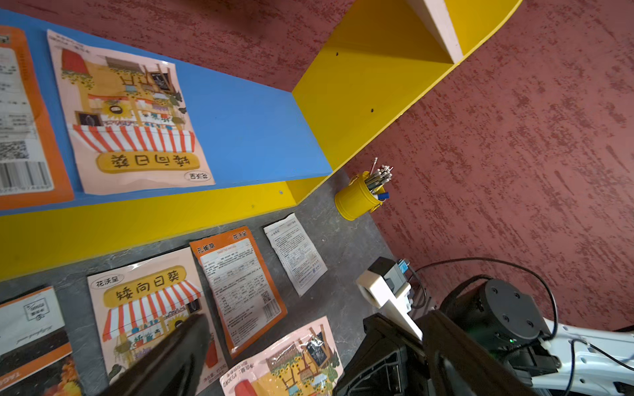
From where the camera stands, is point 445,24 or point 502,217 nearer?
point 445,24

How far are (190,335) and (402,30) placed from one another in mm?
433

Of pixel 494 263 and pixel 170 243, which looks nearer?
pixel 170 243

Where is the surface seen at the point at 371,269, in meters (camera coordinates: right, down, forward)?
(0.065, 0.080, 0.267)

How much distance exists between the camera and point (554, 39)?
1.632 ft

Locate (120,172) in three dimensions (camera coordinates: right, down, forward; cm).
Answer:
(-18.2, -2.2, 20.6)

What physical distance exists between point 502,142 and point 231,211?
678 mm

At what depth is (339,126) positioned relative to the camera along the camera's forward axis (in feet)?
1.44

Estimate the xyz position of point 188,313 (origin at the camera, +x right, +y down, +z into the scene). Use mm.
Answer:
(-178, 150, 310)

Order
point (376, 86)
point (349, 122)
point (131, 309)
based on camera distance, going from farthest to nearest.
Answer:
point (349, 122) → point (376, 86) → point (131, 309)

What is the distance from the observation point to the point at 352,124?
1.380ft

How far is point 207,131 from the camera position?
0.974ft

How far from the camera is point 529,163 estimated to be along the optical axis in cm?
55.8

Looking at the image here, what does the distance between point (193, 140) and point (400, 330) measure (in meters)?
0.33

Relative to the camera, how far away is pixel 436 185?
68.9 cm

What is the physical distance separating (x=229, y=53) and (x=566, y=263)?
0.94 metres

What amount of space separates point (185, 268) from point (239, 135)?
0.20 metres

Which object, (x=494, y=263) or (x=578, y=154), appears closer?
(x=578, y=154)

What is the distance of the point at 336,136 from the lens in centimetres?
44.5

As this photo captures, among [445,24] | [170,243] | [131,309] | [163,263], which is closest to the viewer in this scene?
[445,24]

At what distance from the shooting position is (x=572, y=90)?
19.52 inches

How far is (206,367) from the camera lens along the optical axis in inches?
11.64

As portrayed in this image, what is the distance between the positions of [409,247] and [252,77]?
2.312ft
